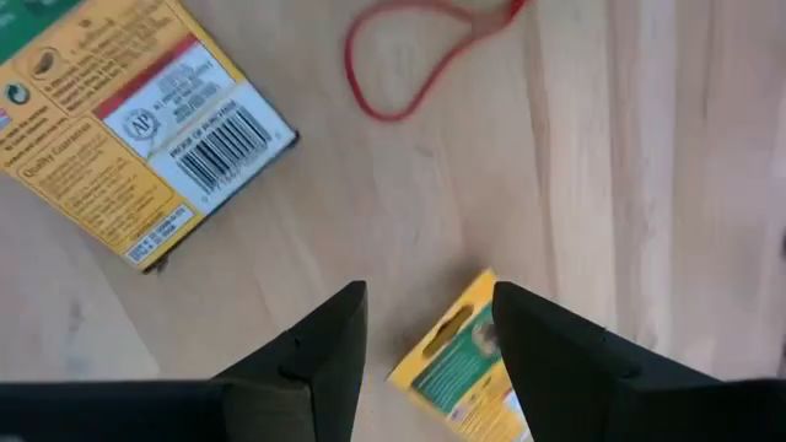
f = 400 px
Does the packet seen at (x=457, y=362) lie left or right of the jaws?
Right
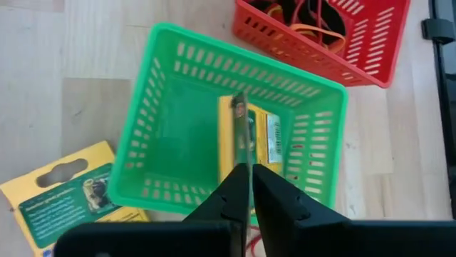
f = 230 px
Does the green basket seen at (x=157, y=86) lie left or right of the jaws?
Left
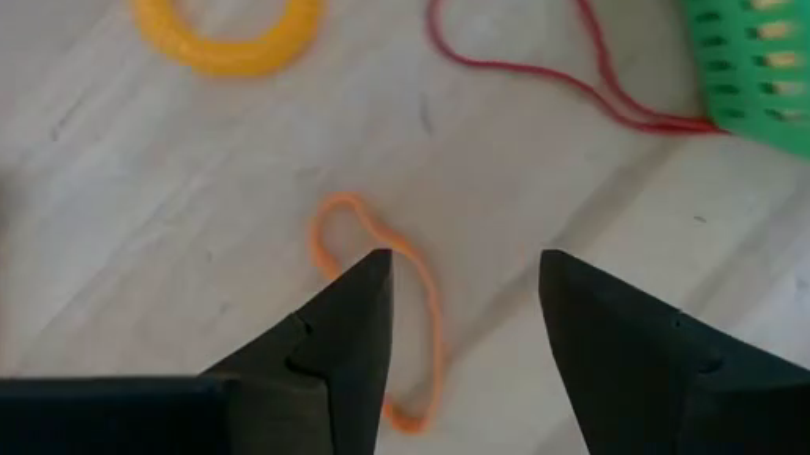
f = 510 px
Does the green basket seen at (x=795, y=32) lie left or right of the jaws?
Right
